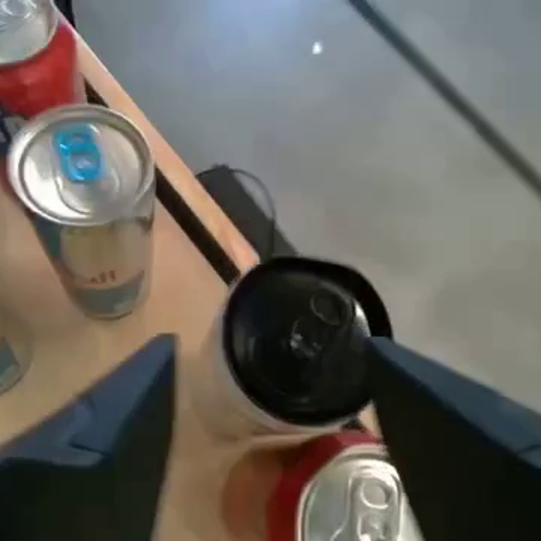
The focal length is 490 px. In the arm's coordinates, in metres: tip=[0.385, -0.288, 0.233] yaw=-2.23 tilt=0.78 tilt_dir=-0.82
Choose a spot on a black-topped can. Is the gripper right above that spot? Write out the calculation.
Black-topped can: pixel (301, 346)
Going straight down, the gripper lands at: (256, 387)
Error right in the image ≈ 0.013 m
Error up in the image ≈ 0.013 m
Image right, in the arm's axes = (cos(yaw), sin(yaw)) = (cos(-2.23), sin(-2.23)) = (-0.612, -0.790)
Image up, in the arm's axes = (-sin(yaw), cos(yaw)) = (0.790, -0.612)
Move = error right · image right + error up · image up = 0.013 · (-0.612, -0.790) + 0.013 · (0.790, -0.612) = (0.002, -0.018) m
New position = tip + move = (0.385, -0.288) + (0.002, -0.018) = (0.387, -0.306) m
Length of the move = √(0.002² + (-0.018)²) = 0.018 m
Lined up (within 0.02 m)? 0.018 < 0.02, so yes
